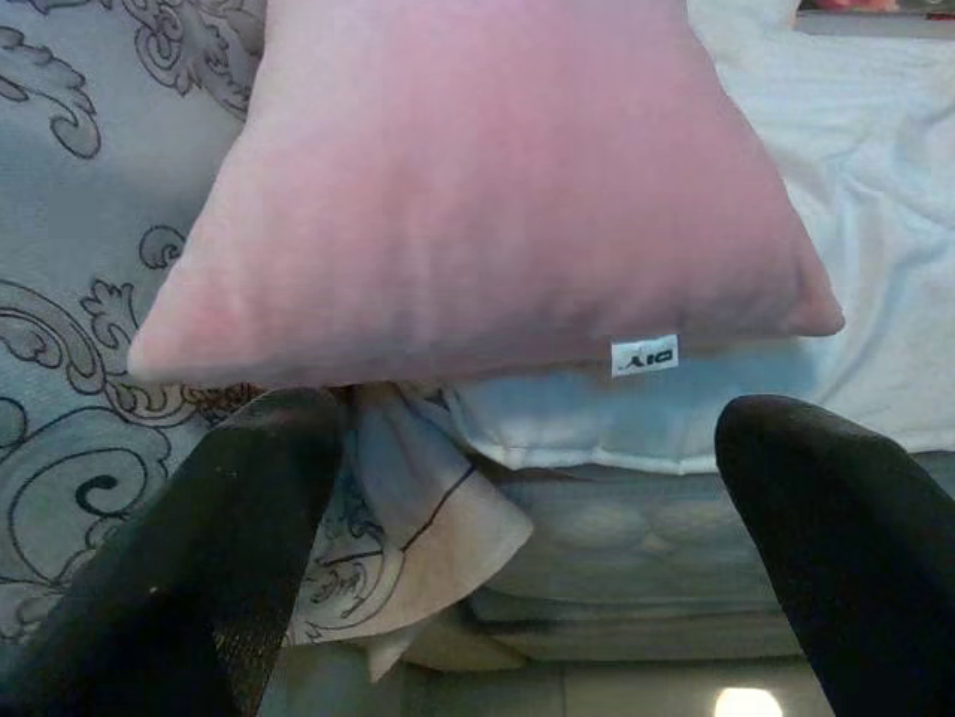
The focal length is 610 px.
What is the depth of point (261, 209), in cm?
23.4
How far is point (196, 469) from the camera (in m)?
0.070
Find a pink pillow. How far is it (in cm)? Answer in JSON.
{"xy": [463, 187], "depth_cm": 22.8}
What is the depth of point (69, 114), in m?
0.251
